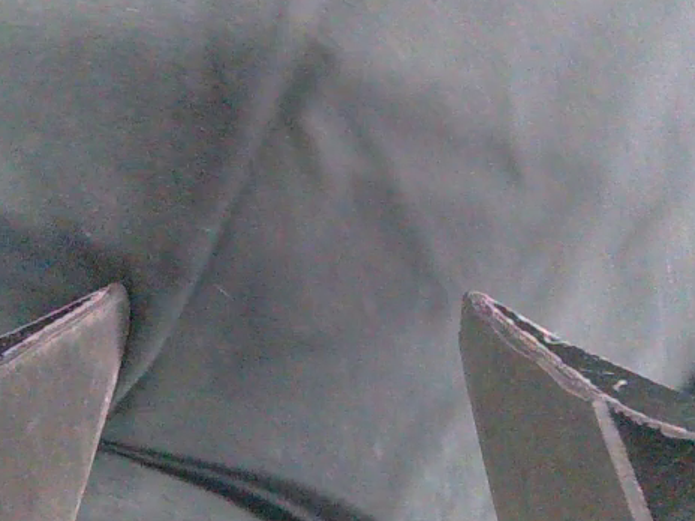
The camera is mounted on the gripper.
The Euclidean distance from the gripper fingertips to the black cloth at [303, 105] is 2.0 in.
